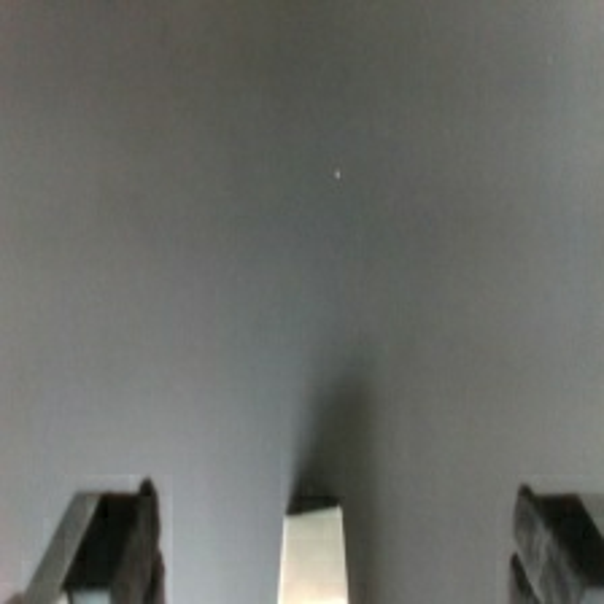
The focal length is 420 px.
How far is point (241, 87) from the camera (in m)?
0.137
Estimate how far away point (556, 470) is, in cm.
15.0
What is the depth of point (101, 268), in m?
0.146
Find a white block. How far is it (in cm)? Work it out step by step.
Position in the image: (319, 554)
Endpoints: (284, 547), (343, 547)
Size in pixels = 343 - 284 = 59 px
True size ≈ 2.0 cm
Distance from the camera = focal length * true size / size in pixels = 420 * 2.0 / 59 = 14.2 cm
